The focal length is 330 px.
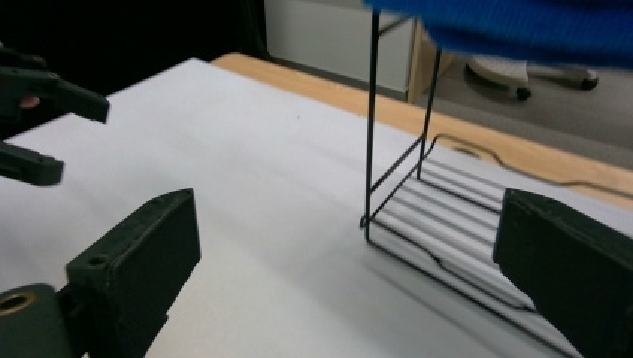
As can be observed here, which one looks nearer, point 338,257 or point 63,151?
point 338,257

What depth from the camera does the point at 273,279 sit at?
28.8 cm

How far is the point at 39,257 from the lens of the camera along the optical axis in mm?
325

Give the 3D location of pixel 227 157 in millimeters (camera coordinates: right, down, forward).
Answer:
(-115, -28, 422)

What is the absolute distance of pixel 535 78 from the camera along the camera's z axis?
5.660 ft

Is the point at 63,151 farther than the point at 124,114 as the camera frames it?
No

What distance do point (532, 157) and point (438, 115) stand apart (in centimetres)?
14.1

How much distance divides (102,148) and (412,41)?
1.335m

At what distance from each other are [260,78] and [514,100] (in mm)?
1459

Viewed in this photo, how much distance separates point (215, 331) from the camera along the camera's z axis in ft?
0.847

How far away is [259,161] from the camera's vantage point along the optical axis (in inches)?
16.19

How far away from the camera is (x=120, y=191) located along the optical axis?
15.29 inches

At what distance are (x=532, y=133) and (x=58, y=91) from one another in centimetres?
161.4

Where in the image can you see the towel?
(521, 26)

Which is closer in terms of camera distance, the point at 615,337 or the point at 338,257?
the point at 615,337

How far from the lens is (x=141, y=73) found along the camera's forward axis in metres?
1.340

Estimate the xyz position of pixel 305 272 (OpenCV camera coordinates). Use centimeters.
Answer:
(-1.0, 8.4, 29.2)

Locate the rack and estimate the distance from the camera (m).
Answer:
(418, 217), 0.330 m

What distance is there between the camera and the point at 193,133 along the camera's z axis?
0.469 meters
